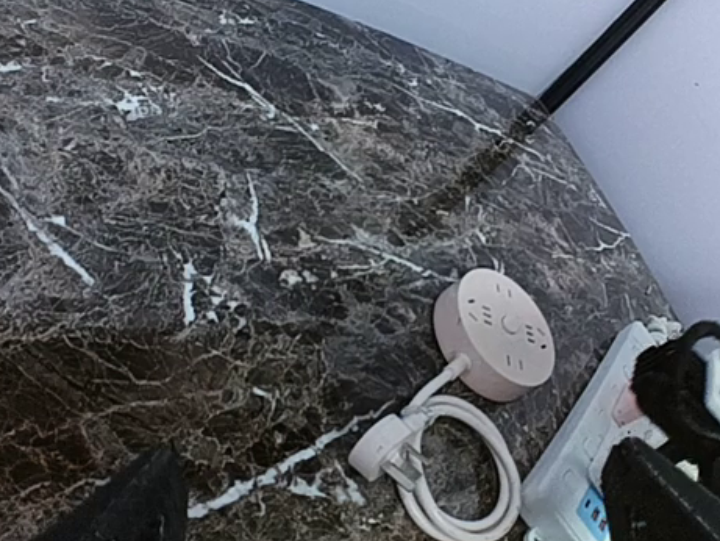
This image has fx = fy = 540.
Prompt: If the plug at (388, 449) stays put and the white power strip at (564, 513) is nudged sideways toward it, is the white power strip nudged left or right?
a) right
b) left
Response: b) left

Prompt: Which side of the image centre is crowded by the white power strip, left or right?
a) left
b) right
Response: b) right

